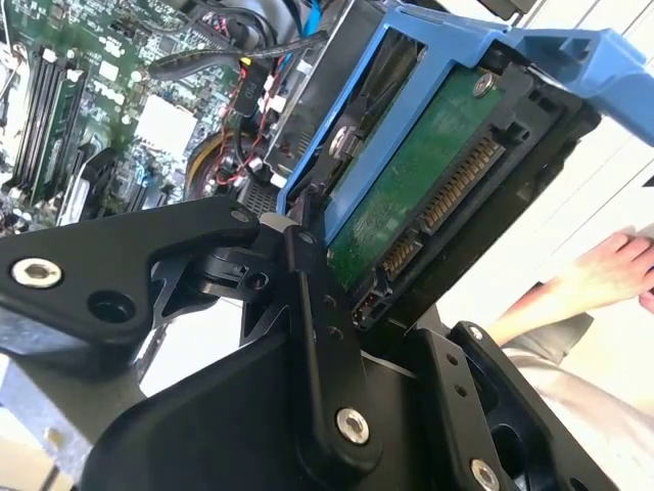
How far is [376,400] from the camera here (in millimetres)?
84

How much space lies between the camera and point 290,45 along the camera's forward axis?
230 mm

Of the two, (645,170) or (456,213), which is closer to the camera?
(456,213)

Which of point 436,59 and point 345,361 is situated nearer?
point 345,361

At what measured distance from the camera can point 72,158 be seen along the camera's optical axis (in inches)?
14.89

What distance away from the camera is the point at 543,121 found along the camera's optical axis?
3.23 inches

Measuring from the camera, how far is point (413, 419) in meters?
0.085

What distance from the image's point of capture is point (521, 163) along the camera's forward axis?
86 millimetres

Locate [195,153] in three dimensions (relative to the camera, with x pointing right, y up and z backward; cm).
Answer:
(-10.3, 7.1, -32.0)

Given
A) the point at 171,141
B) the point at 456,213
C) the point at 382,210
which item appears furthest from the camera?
the point at 171,141

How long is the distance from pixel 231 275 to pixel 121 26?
323mm

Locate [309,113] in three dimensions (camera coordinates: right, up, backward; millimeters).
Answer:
(-9, 76, -235)

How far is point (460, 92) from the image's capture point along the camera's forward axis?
10.4 centimetres

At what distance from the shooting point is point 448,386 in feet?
0.288

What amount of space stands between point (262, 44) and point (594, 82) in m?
0.310

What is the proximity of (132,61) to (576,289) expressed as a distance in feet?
2.015

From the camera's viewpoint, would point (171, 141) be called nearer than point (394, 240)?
No

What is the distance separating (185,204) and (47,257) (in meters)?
0.037

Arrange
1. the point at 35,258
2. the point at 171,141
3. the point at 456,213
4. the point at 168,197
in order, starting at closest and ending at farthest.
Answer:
the point at 35,258 → the point at 456,213 → the point at 171,141 → the point at 168,197

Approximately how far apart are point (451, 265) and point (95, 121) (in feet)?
1.244

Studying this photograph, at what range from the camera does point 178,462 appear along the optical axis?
0.055 meters

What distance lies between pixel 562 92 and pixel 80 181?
0.352m

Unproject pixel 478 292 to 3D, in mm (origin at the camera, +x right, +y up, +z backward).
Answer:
(191, -60, -503)
